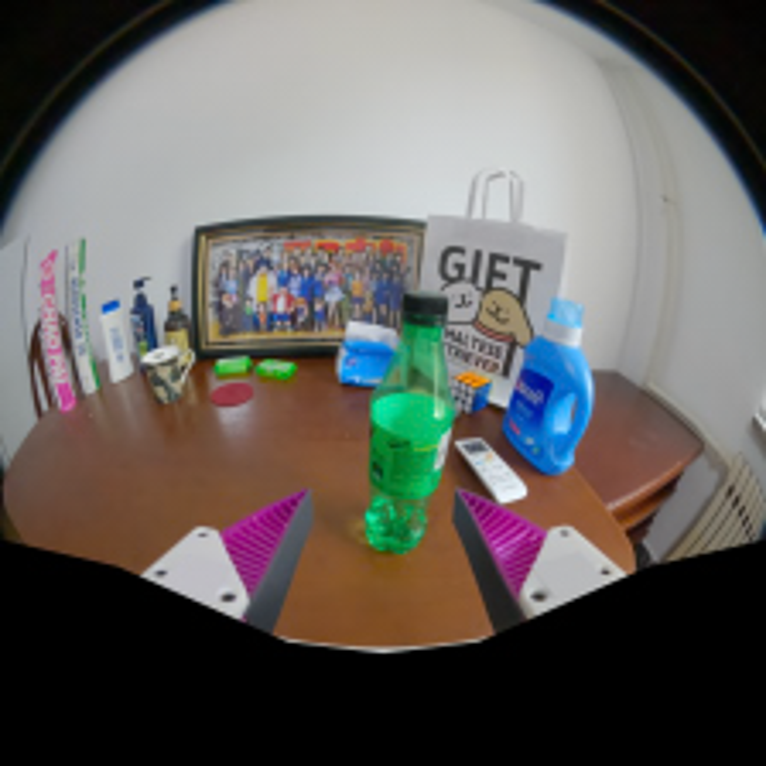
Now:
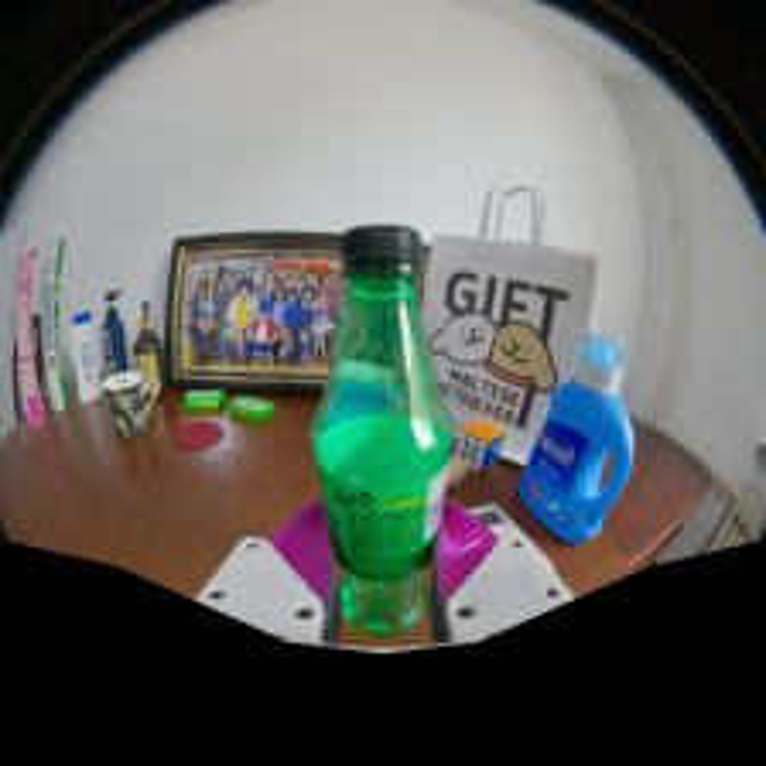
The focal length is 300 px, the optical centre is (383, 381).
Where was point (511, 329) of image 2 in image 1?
[494, 294]
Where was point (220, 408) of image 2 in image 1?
[248, 371]
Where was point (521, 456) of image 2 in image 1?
[504, 400]
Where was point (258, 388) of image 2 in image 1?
[279, 352]
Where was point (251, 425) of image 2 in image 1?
[277, 383]
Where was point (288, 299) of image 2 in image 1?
[303, 273]
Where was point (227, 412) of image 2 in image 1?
[254, 373]
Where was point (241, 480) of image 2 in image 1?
[274, 425]
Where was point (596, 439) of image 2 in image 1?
[560, 383]
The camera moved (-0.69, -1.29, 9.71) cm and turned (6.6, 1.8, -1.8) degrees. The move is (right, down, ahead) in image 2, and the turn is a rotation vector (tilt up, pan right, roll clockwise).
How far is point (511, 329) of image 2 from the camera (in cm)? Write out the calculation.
Match in image 1: (494, 294)
Lens distortion: too large to triangulate
Estimated depth ≈ 42.8 cm
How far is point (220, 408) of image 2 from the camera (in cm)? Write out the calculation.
Match in image 1: (248, 371)
Lens distortion: too large to triangulate
Estimated depth ≈ 52.9 cm
